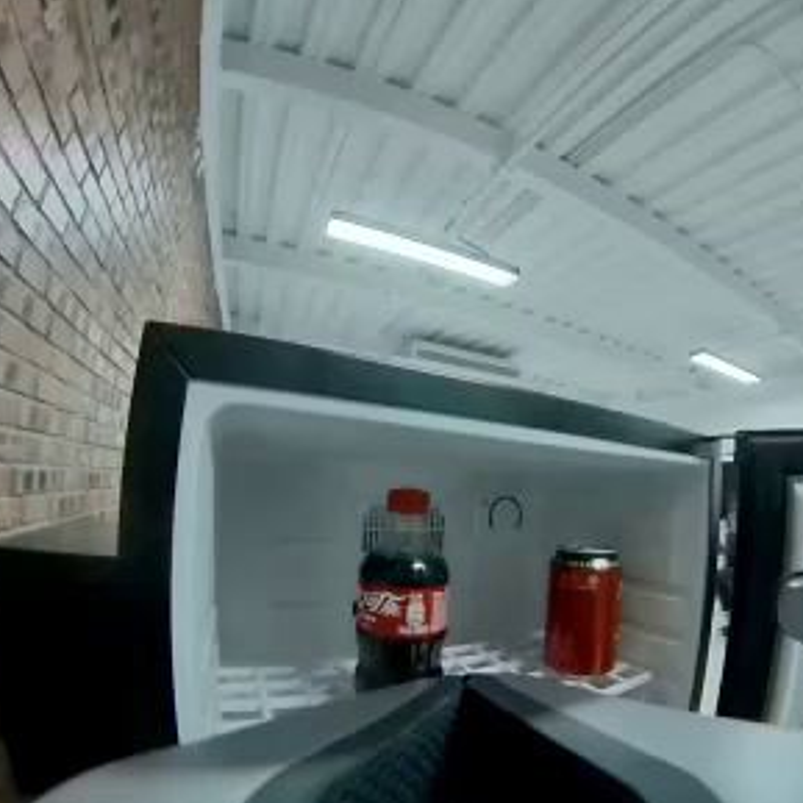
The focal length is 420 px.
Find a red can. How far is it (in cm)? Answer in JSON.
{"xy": [584, 609], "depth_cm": 33.1}
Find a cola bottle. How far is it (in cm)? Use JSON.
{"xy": [401, 593], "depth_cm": 24.7}
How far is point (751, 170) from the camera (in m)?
1.58
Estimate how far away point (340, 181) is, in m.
2.03
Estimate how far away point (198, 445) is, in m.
0.15
